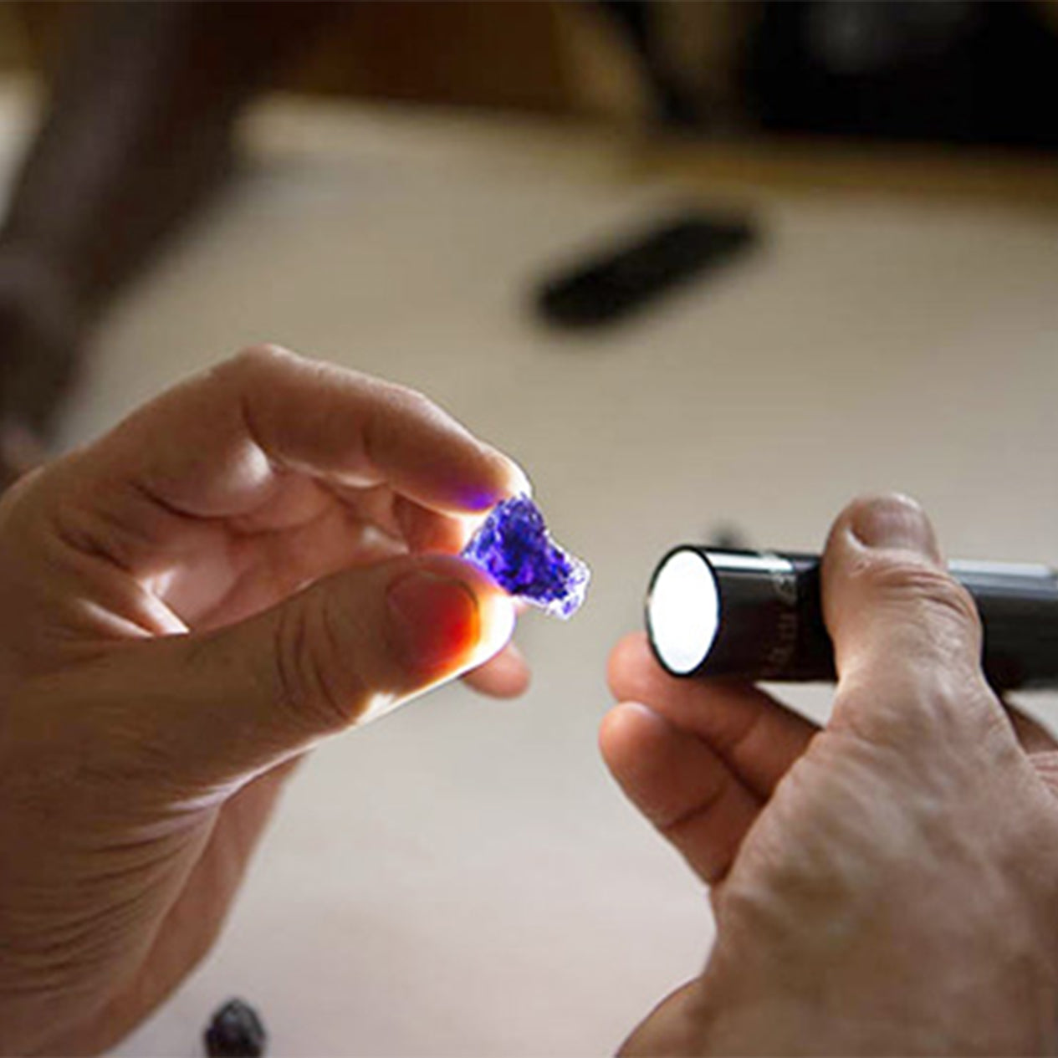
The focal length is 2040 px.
Check whether the distance from the camera to the flashlight lens is below 200 mm. Return JSON.
Answer: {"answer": false}
Check whether the distance from the camera to the rough blue crystal is below 180 mm. Return JSON.
Answer: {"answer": false}
Check whether the distance from the camera to the spot at pixel (959, 866) is below 140 mm. Return JSON.
Answer: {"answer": false}
Check whether the distance from the camera to the spot at pixel (58, 862) is below 200 mm. Return JSON.
Answer: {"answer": false}
Check whether the distance from the camera to the spot at pixel (642, 790) is below 300 mm. Return JSON.
Answer: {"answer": false}
Check whether the distance from the camera to the spot at pixel (927, 886) is below 590 mm. Return JSON.
Answer: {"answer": true}
How far is it from the rough blue crystal seen at (528, 559) over to the spot at pixel (58, 862) in mm? Return JSON.
Answer: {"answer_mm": 94}
